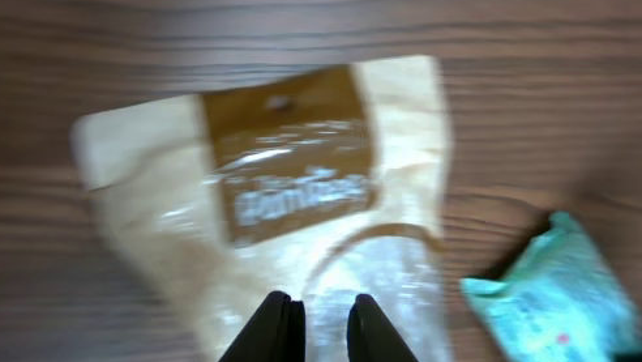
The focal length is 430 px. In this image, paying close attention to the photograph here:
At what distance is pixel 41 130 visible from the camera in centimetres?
15.3

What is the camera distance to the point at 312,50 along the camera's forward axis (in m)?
0.181

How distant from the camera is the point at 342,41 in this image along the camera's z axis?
0.605ft

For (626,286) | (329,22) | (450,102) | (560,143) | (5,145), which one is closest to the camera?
(5,145)

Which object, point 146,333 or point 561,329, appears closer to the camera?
point 146,333

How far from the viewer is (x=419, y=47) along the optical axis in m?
0.197

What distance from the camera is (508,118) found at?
0.223 meters

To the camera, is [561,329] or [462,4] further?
[561,329]

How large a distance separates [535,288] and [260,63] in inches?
7.20

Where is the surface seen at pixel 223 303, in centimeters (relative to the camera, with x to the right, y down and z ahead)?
(-3.8, 4.8, 16.7)

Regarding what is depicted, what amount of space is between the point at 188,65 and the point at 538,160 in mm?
191

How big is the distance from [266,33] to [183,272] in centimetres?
10.1

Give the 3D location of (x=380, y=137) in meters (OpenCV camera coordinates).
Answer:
(0.025, -0.019, 0.182)

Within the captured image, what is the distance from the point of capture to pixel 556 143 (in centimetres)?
23.8

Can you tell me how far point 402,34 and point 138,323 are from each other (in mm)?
172

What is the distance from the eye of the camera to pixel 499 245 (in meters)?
0.239

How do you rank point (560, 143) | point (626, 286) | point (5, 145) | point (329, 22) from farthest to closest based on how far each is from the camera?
point (626, 286) → point (560, 143) → point (329, 22) → point (5, 145)

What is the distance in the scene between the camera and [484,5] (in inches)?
8.05

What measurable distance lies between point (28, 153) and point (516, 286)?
0.234 metres

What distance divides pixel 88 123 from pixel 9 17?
0.043 m

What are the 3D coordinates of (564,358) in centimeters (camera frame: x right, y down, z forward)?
(13.1, 9.5, 23.0)

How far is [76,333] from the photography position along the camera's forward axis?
17.3 cm

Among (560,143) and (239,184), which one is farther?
(560,143)
